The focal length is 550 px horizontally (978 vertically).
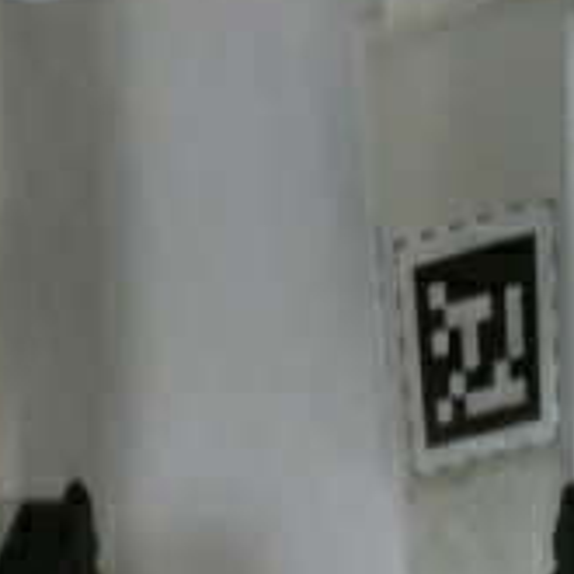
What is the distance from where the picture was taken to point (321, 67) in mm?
117

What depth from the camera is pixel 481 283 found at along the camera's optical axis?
0.09m

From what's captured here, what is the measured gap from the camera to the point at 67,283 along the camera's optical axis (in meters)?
0.13

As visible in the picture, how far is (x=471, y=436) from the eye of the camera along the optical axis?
99mm

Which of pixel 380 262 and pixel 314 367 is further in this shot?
pixel 314 367

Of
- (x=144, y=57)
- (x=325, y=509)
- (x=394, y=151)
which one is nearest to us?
(x=394, y=151)

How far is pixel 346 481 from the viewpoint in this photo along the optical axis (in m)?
0.14

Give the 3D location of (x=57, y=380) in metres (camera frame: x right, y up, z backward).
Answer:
(-0.055, -0.013, -0.133)

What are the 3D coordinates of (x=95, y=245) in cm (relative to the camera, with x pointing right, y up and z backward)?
(-4.4, 0.5, -12.6)

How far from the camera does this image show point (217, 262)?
126 millimetres

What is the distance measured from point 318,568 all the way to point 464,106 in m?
0.08

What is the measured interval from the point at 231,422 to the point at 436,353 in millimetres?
56

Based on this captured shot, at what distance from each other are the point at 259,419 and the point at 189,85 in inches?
1.87

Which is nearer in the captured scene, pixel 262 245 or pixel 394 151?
pixel 394 151

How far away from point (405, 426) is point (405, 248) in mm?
19

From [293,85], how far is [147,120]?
3.2 cm

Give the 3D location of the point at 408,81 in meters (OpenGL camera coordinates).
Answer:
(0.019, 0.019, -0.087)

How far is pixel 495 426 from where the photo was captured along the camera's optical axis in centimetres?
9.9

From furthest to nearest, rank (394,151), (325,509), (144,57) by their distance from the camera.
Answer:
(325,509) > (144,57) > (394,151)

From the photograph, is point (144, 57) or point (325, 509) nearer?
point (144, 57)

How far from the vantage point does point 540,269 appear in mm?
93

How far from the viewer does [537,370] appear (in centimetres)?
9.6
